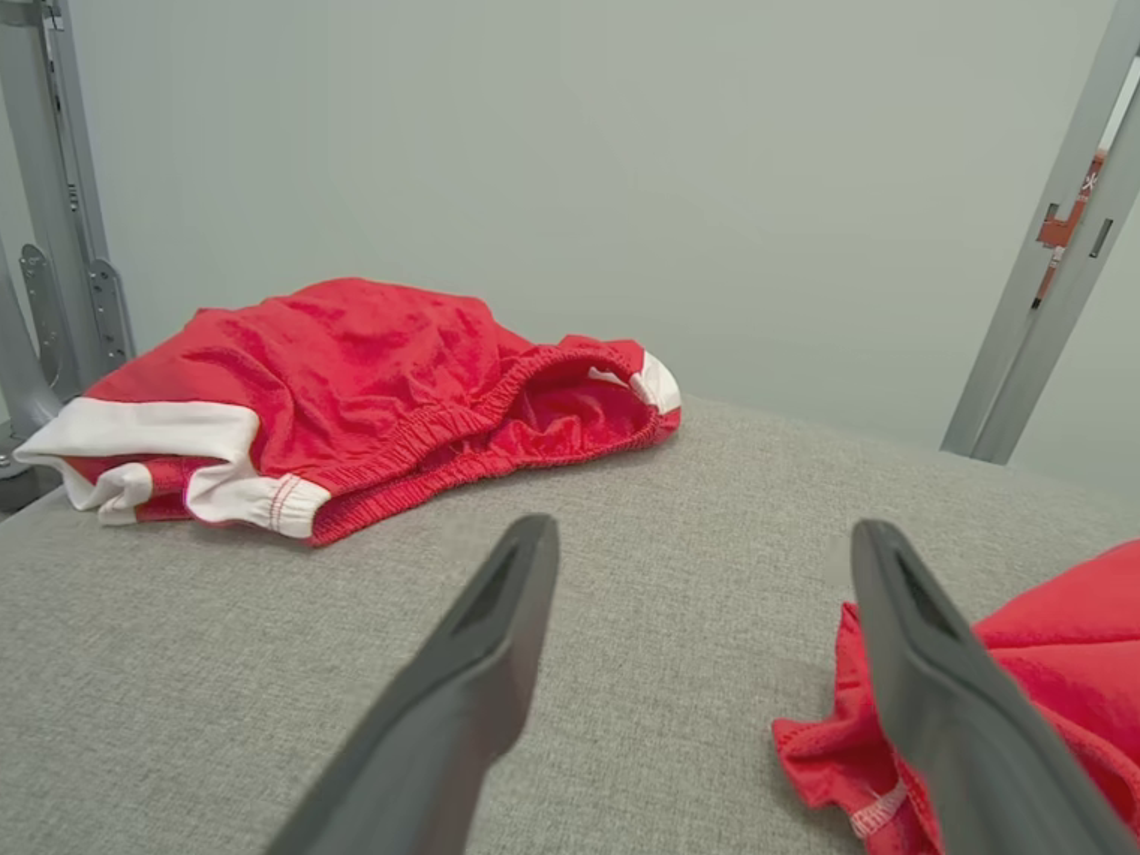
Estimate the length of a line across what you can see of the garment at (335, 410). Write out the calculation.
Real size ≈ 27.1 cm
Endpoints: (62, 474), (631, 342)
Apparent size = sqrt((631 - 62)^2 + (474 - 342)^2) = 584 px
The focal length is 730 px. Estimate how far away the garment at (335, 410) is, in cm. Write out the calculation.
Depth = focal length * real size / apparent size = 730 * 27.1 / 584 = 33.9 cm
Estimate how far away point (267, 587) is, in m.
0.265
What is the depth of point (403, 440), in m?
0.324
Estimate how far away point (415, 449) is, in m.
0.322
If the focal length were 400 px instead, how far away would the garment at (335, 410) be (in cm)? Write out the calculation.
Depth = focal length * real size / apparent size = 400 * 27.1 / 584 = 18.6 cm
